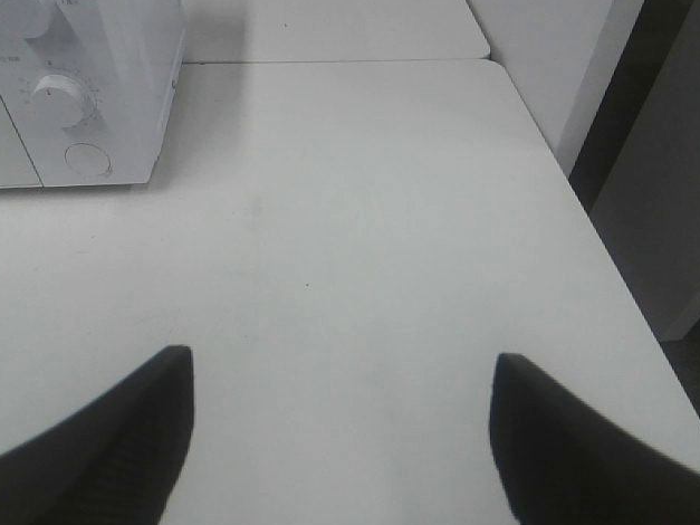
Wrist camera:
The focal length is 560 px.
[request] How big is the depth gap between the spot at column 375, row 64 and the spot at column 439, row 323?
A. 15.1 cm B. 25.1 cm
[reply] B. 25.1 cm
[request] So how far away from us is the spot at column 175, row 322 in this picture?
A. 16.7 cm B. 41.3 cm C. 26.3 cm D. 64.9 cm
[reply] B. 41.3 cm
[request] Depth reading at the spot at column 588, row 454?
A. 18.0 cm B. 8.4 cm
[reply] B. 8.4 cm
